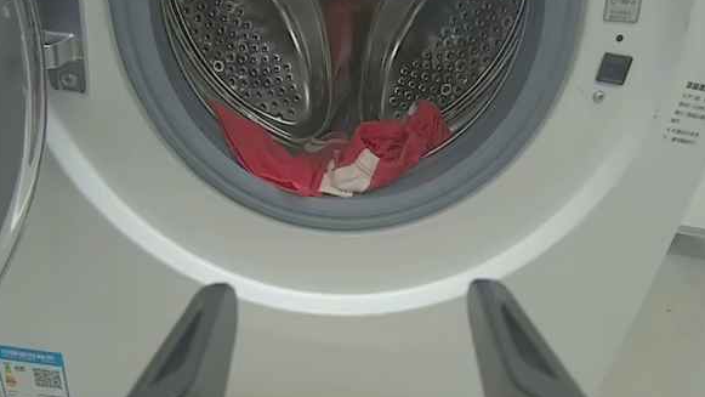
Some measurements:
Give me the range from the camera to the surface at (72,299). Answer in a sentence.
I'd estimate 49.2 centimetres.

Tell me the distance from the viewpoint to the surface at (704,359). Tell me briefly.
Looks like 92.6 centimetres.

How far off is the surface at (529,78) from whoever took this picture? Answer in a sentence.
Its depth is about 42.9 centimetres.

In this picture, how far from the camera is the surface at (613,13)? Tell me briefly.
41.0 centimetres from the camera.

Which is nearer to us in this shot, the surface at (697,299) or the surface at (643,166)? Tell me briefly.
The surface at (643,166), by the look of it.

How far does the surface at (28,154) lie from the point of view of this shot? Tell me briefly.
Approximately 27.9 centimetres.

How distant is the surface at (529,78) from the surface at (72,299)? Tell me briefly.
Close to 40.6 centimetres.

